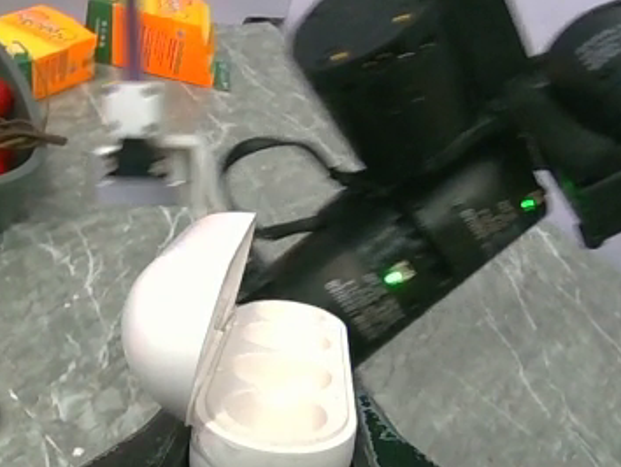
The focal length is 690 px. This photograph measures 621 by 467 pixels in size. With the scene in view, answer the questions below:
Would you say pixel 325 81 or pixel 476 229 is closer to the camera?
pixel 325 81

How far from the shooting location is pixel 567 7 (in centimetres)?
75.9

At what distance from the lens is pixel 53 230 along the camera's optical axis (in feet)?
1.75

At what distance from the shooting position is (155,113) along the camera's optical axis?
0.823 feet

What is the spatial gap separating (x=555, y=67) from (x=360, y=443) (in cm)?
19.2

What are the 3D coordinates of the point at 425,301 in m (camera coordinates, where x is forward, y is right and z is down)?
(0.270, 0.045, 0.027)

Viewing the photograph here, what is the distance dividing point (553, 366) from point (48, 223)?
1.433 feet

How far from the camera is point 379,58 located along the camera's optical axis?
21.6 centimetres

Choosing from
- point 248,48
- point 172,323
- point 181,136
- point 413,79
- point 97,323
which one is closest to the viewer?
point 172,323

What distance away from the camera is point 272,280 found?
0.840 ft

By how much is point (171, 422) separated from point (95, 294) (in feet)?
1.34

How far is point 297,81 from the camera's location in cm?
87.4

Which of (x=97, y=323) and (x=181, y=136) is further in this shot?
(x=97, y=323)

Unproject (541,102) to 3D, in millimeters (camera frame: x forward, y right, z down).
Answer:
(241, 79, -44)

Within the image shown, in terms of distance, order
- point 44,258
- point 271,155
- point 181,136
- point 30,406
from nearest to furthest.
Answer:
1. point 181,136
2. point 30,406
3. point 44,258
4. point 271,155

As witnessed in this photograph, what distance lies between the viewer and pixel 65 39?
67.7 centimetres

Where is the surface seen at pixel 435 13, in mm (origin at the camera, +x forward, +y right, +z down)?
(216, 38, -66)

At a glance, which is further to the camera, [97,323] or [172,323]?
[97,323]

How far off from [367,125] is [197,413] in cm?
15.7

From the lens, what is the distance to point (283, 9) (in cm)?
102.9

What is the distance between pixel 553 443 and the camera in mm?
514

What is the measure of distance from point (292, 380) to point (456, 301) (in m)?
0.53
